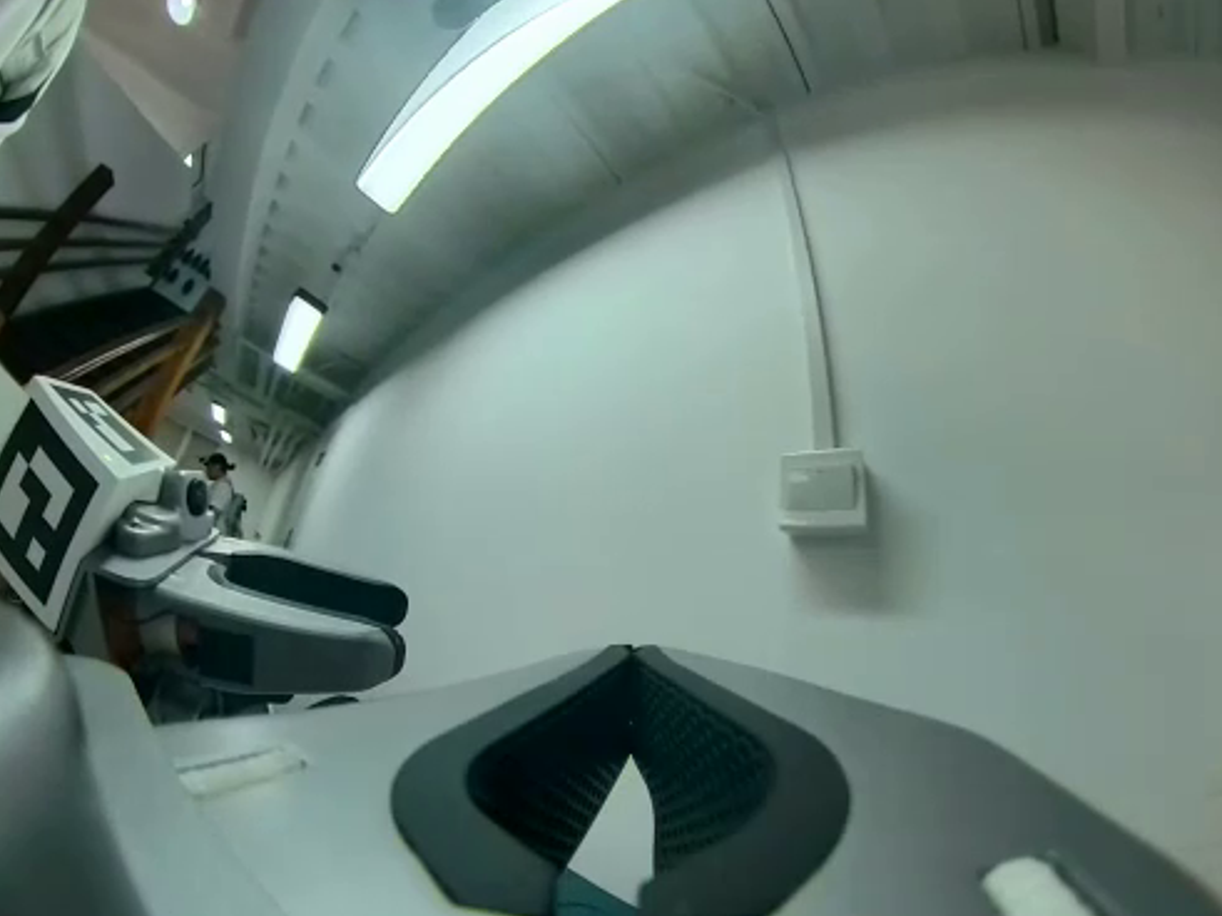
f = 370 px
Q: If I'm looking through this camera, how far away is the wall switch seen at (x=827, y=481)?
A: 35cm.
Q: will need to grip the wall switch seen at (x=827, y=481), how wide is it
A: 8cm.
